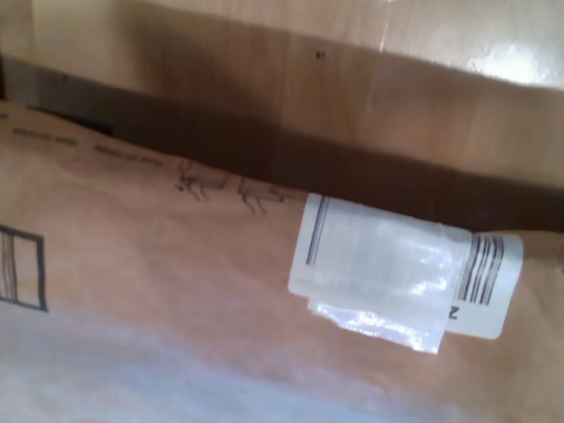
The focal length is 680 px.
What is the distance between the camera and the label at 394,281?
9.3 in.
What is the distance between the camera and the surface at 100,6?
12.6 in.
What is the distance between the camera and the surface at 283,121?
12.6 in.
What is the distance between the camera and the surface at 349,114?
12.2 in.
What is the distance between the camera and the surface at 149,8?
12.3 in.
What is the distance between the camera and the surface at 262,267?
9.6 in.
